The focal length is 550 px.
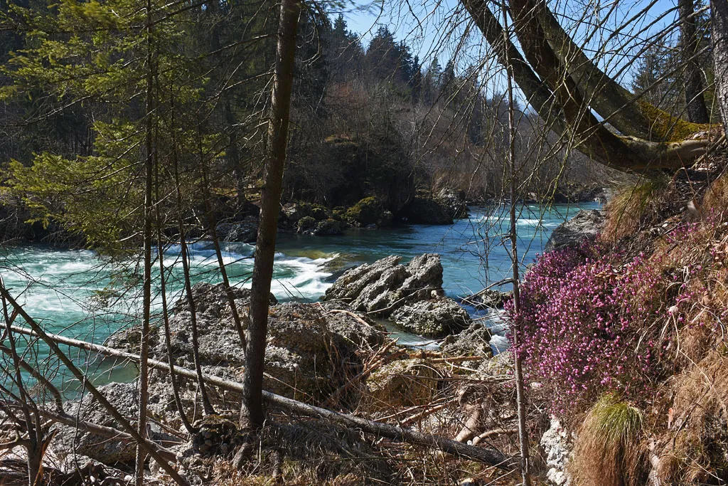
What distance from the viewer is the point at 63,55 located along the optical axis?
360 cm

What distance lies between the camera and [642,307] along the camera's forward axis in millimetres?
3719

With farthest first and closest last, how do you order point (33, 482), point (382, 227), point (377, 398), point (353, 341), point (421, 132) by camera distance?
point (382, 227) > point (353, 341) > point (377, 398) > point (421, 132) > point (33, 482)

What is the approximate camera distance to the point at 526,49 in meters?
4.55

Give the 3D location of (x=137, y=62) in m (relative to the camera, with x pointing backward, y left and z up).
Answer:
(-3.48, 1.44, 1.15)

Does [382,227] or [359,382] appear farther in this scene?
[382,227]

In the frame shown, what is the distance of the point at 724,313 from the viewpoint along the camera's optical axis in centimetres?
318

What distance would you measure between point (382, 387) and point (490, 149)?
250 centimetres

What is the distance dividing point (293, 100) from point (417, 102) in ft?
3.60

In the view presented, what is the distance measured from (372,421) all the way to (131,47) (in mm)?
2876

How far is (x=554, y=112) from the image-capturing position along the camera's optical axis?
5.01m

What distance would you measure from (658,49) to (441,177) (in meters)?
1.95

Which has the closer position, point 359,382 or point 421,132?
point 421,132

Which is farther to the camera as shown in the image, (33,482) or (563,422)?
(563,422)

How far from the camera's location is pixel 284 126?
366 centimetres

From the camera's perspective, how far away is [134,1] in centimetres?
335

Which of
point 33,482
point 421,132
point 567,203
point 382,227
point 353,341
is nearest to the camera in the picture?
point 33,482

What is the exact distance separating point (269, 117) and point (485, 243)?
201 centimetres

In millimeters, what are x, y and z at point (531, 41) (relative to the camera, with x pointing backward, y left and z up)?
(-4301, -1318, 1584)

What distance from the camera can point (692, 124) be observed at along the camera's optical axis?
5609mm

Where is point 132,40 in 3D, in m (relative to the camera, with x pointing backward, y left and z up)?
(-3.31, 1.40, 1.22)

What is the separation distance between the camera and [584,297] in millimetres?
4031

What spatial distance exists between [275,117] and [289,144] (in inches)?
77.2
